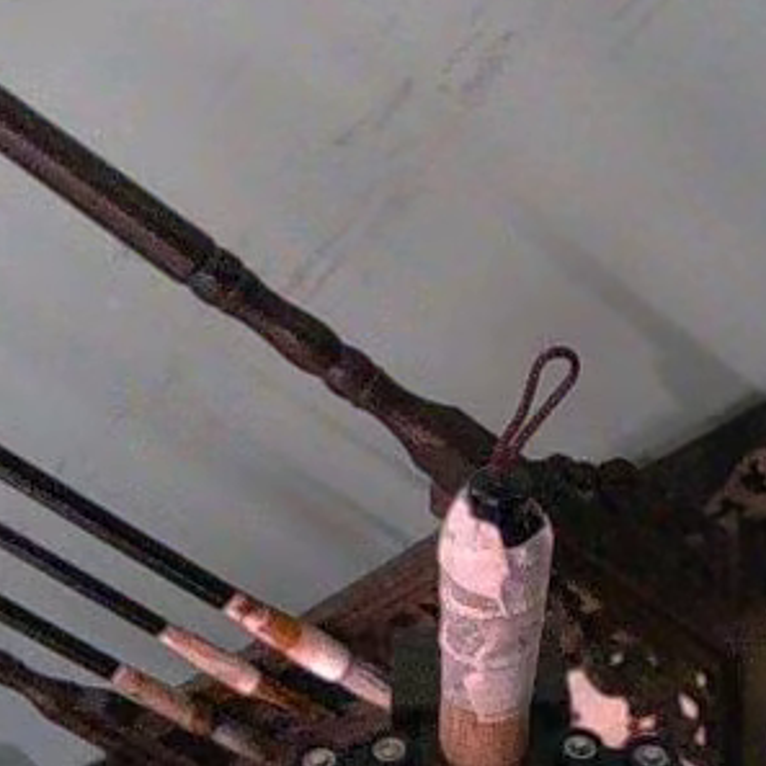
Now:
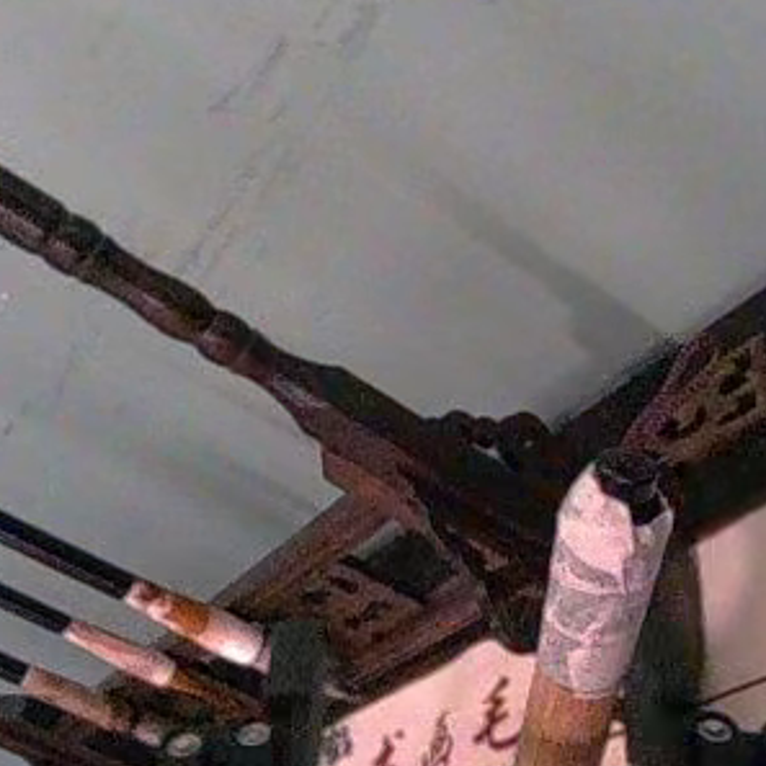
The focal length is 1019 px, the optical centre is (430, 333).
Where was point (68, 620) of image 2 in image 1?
[165, 624]
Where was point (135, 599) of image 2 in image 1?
[233, 610]
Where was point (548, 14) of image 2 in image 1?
[668, 73]
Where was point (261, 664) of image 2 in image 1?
[348, 681]
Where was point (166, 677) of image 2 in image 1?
[251, 685]
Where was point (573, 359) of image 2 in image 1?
[660, 404]
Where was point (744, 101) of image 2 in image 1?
out of view
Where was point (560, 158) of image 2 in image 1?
[667, 211]
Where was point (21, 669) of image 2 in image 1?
[113, 665]
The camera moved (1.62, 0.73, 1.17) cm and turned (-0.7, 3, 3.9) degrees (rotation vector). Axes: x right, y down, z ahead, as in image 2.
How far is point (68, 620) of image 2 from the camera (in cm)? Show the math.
Match in image 1: (165, 624)
Lens distortion: small
With the camera's turn undone = (165, 624) rotated by (0.7, -3, -3.9) degrees = (129, 634)
Disparity in x = 129 − 68 = 61 px
Pixels from centre = 129 − 430 = -301 px
Depth = (focal length × move right − pixels from centre × move ahead) ÷ disparity = (1019 × 1.62 − (-301) × 1.17) ÷ 61 = (1650.78 − (-352.17)) ÷ 61 = 2002.95 ÷ 61 = 32.8 cm
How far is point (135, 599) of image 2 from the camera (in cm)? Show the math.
Match in image 1: (233, 610)
Lens distortion: small
With the camera's turn undone = (233, 610) rotated by (0.7, -3, -3.9) degrees = (197, 614)
Disparity in x = 197 − 135 = 62 px
Pixels from centre = 197 − 430 = -233 px
Depth = (focal length × move right − pixels from centre × move ahead) ÷ disparity = (1019 × 1.62 − (-233) × 1.17) ÷ 62 = (1650.78 − (-272.61)) ÷ 62 = 1923.39 ÷ 62 = 31.0 cm
